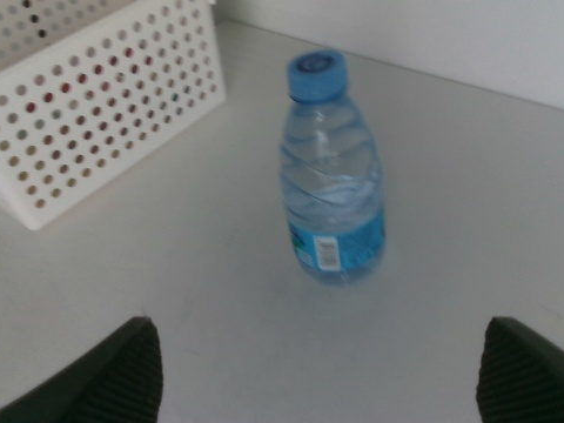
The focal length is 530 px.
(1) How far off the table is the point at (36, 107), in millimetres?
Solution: approximately 114 millimetres
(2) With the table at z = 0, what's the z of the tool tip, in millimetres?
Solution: approximately 191 millimetres
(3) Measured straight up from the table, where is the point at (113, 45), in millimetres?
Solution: approximately 127 millimetres
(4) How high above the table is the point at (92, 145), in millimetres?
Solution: approximately 56 millimetres
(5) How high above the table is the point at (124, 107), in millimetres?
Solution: approximately 71 millimetres
